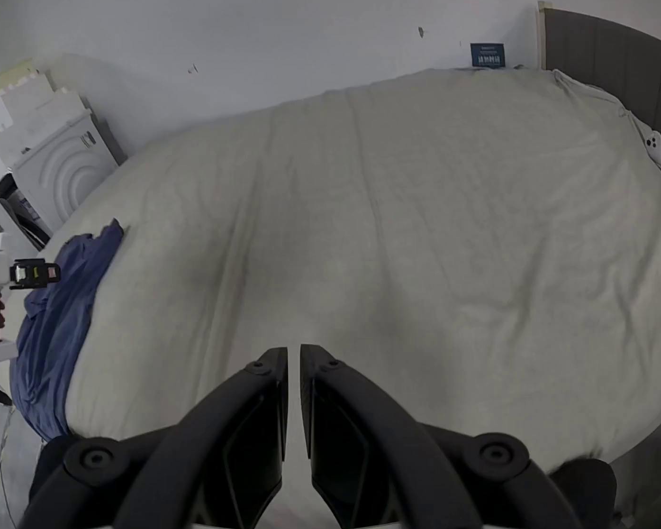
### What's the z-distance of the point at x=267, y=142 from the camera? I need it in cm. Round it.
It's about 63 centimetres away.

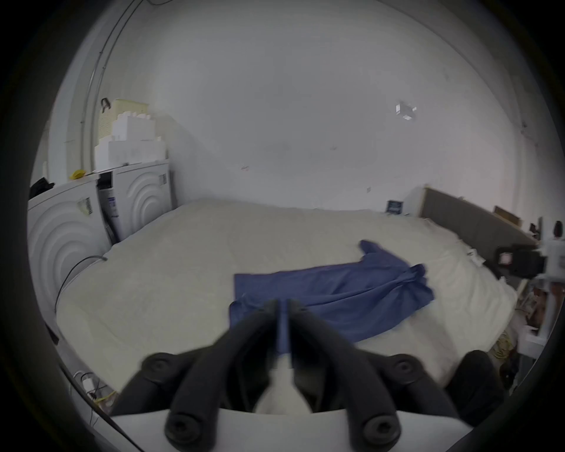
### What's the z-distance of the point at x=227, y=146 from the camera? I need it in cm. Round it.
It's about 111 centimetres away.

